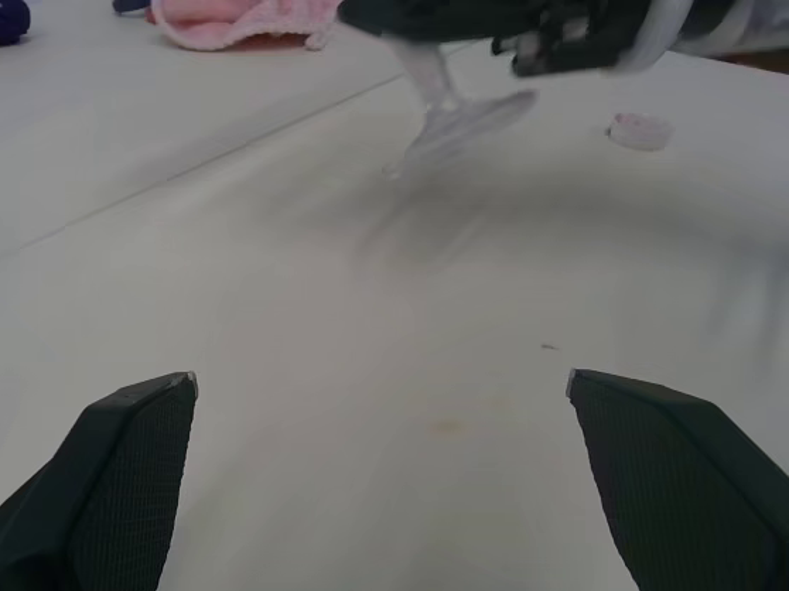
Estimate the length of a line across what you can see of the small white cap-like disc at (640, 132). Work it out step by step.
Physical size ≈ 4.7 cm
Opposite edges: (607, 128), (670, 136)
Size in pixels = √((670 − 607)² + (136 − 128)²) = 64 px
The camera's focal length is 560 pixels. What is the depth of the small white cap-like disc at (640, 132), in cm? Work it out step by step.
Depth = focal length × physical size / size in pixels = 560 × 4.7 / 64 = 41.1 cm
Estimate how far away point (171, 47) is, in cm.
49.1
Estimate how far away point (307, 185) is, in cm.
31.5
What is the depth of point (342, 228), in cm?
28.4
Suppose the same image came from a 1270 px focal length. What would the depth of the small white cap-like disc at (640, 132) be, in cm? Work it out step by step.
Depth = focal length × physical size / size in pixels = 1270 × 4.7 / 64 = 93.3 cm
